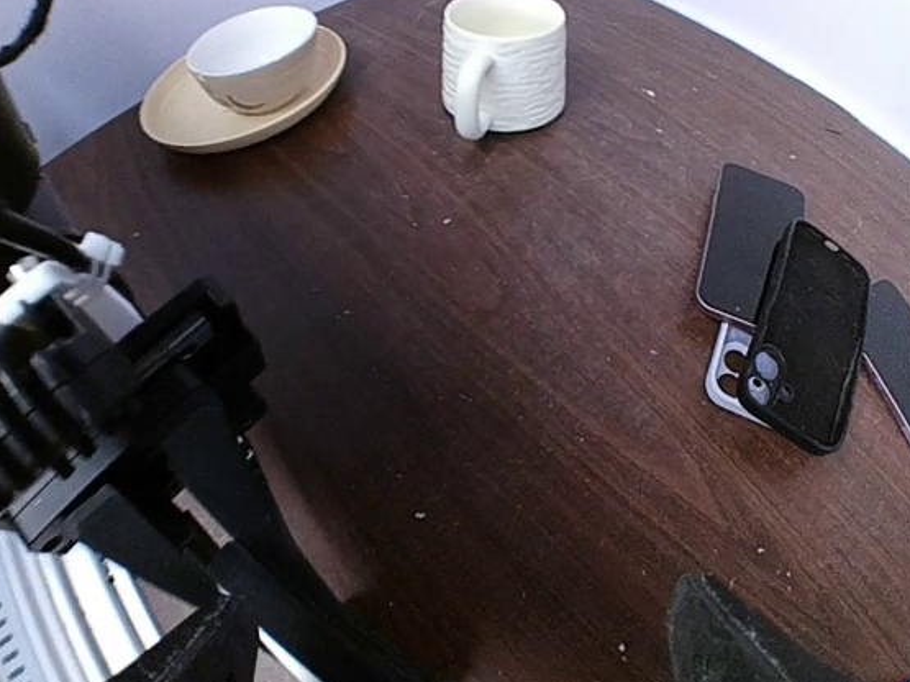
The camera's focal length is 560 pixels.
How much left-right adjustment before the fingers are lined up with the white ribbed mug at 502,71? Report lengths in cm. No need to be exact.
right: 3
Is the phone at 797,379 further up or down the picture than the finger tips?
up
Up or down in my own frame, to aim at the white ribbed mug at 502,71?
up
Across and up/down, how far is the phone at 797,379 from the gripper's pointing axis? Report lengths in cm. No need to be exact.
right: 19; down: 5
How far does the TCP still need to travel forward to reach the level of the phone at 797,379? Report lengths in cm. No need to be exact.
18
